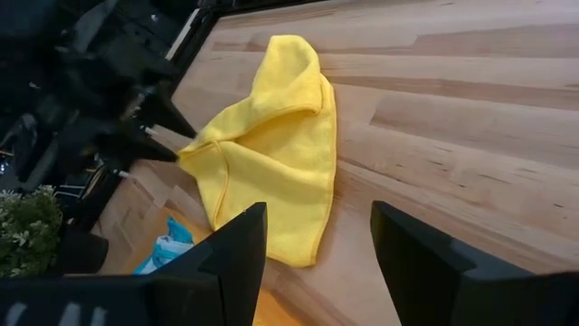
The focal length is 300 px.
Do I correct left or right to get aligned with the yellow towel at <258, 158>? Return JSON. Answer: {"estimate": "left"}
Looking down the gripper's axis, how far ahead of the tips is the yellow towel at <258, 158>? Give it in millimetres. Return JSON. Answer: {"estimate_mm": 243}
